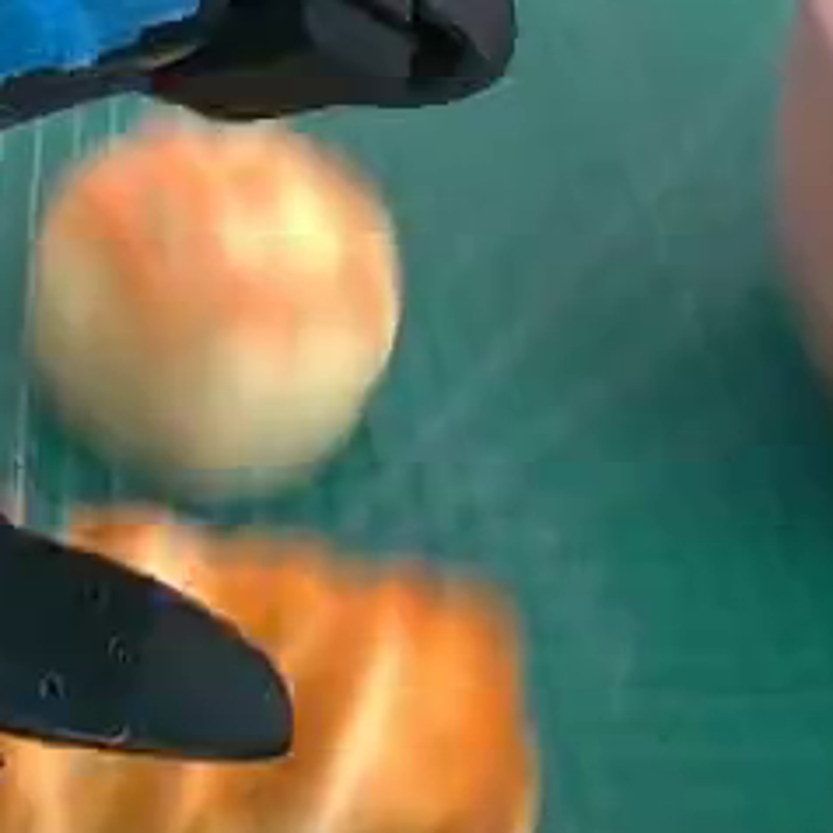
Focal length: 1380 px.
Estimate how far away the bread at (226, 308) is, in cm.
25.8
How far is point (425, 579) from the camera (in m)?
0.27
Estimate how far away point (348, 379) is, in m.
0.26
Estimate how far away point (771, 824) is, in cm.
24.3
